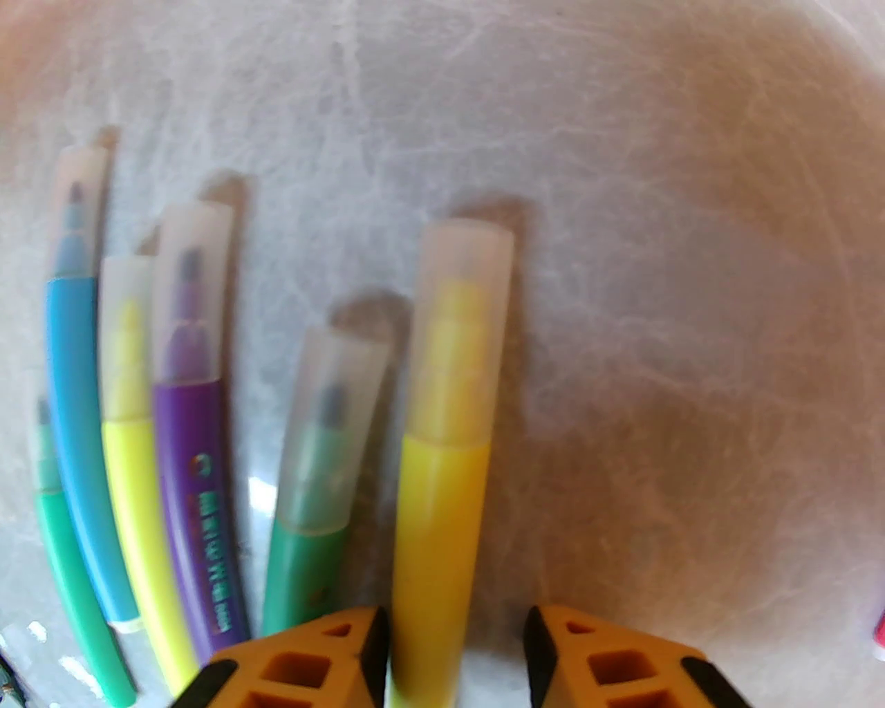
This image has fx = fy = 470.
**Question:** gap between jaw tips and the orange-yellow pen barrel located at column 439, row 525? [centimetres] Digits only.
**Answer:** 2.8

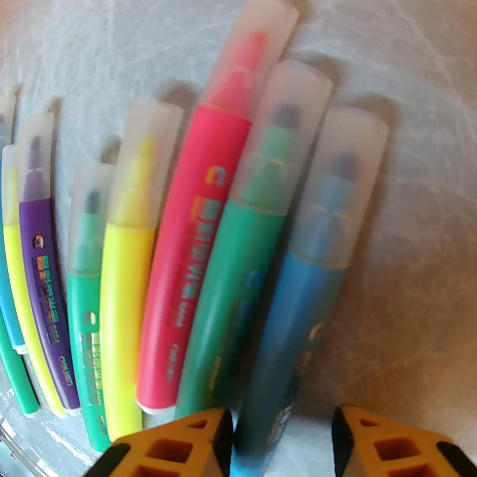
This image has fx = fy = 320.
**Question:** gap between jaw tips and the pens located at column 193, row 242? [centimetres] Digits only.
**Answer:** 5.8

